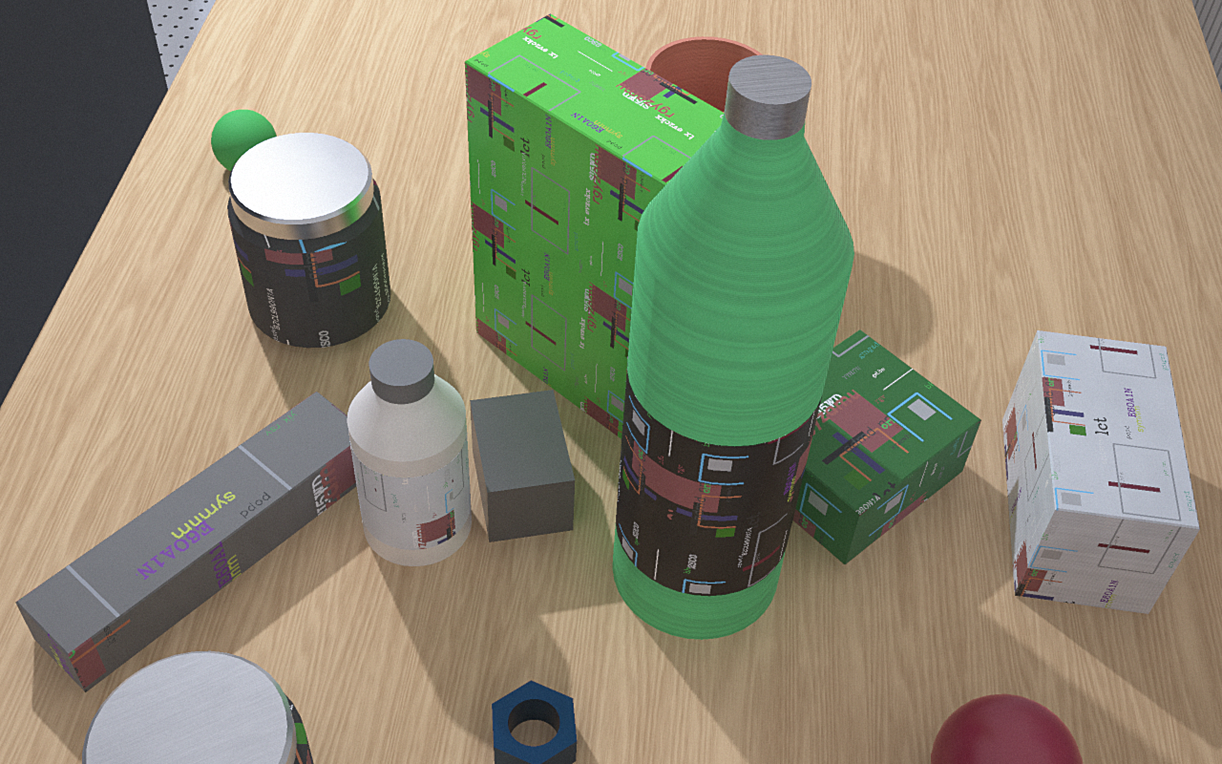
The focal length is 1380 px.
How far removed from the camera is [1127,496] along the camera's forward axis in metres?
0.679

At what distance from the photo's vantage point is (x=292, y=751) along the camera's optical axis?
53.5cm

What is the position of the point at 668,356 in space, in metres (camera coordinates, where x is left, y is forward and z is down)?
(-0.024, 0.564, -0.010)

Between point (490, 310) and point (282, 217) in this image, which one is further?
point (490, 310)

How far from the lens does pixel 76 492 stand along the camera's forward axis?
29.46 inches

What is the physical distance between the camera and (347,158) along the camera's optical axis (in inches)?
31.00

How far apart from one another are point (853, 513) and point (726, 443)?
147mm

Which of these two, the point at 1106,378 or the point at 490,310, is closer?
the point at 1106,378

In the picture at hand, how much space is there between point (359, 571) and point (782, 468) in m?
0.242

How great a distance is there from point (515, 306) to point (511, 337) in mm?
29

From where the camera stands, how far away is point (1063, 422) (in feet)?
2.328

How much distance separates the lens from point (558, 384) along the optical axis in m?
0.805

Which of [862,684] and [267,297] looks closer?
[862,684]

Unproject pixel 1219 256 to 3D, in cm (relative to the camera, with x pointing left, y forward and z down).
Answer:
(-40.3, 91.6, -8.3)

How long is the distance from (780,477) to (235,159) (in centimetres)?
46.8

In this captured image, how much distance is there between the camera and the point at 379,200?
2.604ft

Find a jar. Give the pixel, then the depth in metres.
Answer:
(309, 240), 0.763 metres

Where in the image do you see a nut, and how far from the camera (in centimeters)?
(534, 708), 66.1 centimeters

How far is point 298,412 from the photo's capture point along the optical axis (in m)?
0.747
